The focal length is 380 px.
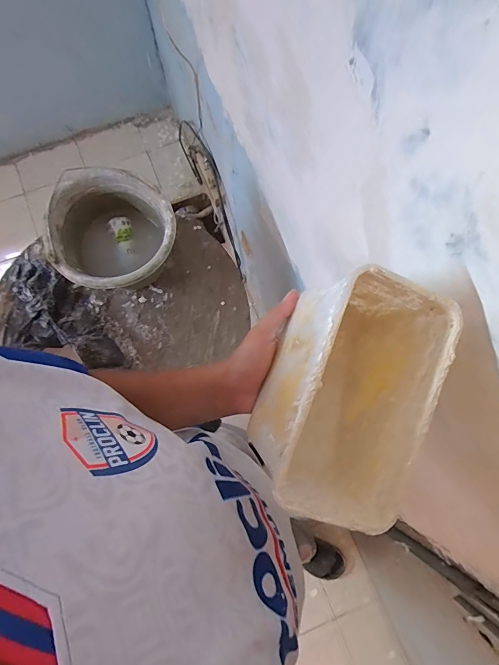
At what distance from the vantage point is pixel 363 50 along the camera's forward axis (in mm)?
341

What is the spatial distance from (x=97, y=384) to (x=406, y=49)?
359mm

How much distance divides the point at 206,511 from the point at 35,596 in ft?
0.42

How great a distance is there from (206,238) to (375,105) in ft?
1.99

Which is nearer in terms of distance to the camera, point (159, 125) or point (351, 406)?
point (351, 406)

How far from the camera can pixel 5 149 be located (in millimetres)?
2157

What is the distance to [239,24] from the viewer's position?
1.967 ft

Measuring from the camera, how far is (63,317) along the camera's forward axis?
873mm

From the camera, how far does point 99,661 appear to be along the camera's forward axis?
169 mm

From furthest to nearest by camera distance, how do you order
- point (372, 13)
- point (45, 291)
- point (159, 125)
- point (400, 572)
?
point (159, 125) > point (400, 572) > point (45, 291) > point (372, 13)

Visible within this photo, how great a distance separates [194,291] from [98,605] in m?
0.74

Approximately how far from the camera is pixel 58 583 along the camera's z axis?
17.7 cm

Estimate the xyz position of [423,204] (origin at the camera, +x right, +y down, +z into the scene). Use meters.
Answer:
(0.159, -0.117, 0.346)

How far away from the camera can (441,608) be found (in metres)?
1.26

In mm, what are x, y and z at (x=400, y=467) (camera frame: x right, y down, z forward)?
(125, 112, 314)

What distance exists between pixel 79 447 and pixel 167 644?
120mm

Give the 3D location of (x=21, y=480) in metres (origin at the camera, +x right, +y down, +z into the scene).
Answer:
(-0.123, 0.080, 0.206)

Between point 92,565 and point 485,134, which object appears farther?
point 485,134

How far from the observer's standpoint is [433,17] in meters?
0.26

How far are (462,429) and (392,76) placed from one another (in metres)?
0.35

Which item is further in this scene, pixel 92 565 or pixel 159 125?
pixel 159 125

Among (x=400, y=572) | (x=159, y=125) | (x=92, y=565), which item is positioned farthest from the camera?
(x=159, y=125)

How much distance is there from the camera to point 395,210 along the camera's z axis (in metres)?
0.39
